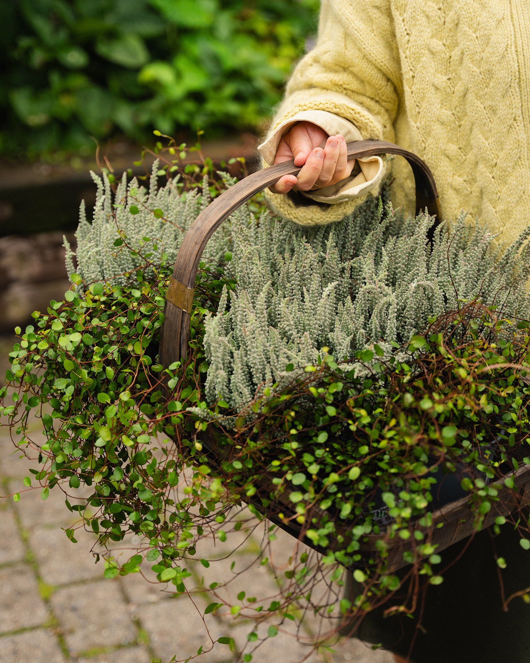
I'd like to know the distance between the paving stone near (x=238, y=581) and the spot at pixel (x=477, y=26). I need it in cm.

98.4 centimetres

how far away is the beige shirt cuff near (x=332, y=129) from the heather plant near (x=138, y=229)
I need it in cm.

25.1 centimetres

What distance is the paving stone near (x=238, y=581) from the camera at? I need it in cm.

153.1 centimetres

Answer this for the image: the curved wooden handle near (x=227, y=208) closer to the camera than the heather plant near (x=138, y=229)?

yes

Now find how far the spot at pixel (x=451, y=194) is from the curved wooden handle near (x=227, y=208). I need it in cm.

33.2 centimetres

What's the spatial distance between the spot at pixel (x=249, y=413) and the spot at pixel (x=149, y=476)? I need it in cm.

12.6 centimetres

Tell me the distance from the camera to the beige shirt cuff near (x=332, y=129). I need it in cm.

93.8 centimetres

Looking at this photo, what's the depth of the spot at pixel (x=451, y=194)? I need it in cm.

105.1 centimetres

